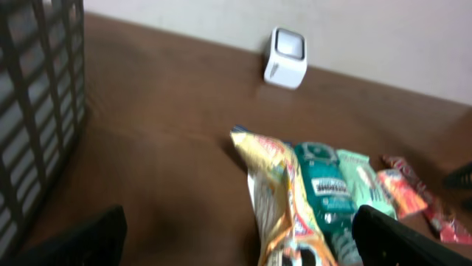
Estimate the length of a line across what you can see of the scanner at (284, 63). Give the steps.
Actual size ≈ 13.5 cm
Edge pixels: (279, 86), (293, 31)
Size in pixels = √((293 − 279)² + (86 − 31)²) = 57 px
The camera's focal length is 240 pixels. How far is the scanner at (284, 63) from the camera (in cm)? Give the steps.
Depth = focal length × actual size ÷ size in pixels = 240 × 13.5 ÷ 57 = 56.8 cm
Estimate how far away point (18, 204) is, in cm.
17.9
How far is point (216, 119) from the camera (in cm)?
40.6
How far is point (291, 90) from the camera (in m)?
0.549
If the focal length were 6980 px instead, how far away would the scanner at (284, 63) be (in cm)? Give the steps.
Depth = focal length × actual size ÷ size in pixels = 6980 × 13.5 ÷ 57 = 1653.2 cm
